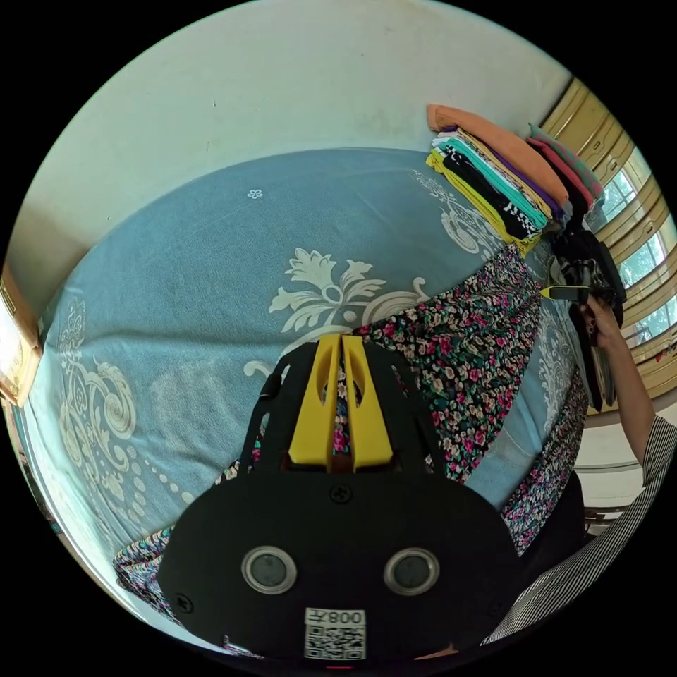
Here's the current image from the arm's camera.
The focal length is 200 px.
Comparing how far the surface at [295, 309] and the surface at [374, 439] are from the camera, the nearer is the surface at [374, 439].
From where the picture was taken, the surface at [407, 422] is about 7.2 cm away.
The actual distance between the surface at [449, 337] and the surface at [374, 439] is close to 21.2 cm.
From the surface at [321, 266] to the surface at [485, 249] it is 35.1 cm.
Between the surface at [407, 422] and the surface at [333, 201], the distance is 31.3 cm.
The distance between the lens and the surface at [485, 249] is 31.8 cm.
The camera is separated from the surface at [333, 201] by 25.9 cm.
